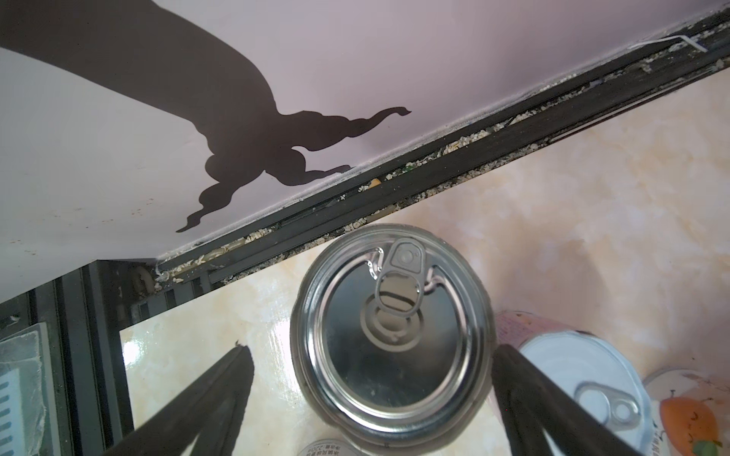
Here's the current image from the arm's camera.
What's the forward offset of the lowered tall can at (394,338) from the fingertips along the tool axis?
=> about 1.4 cm
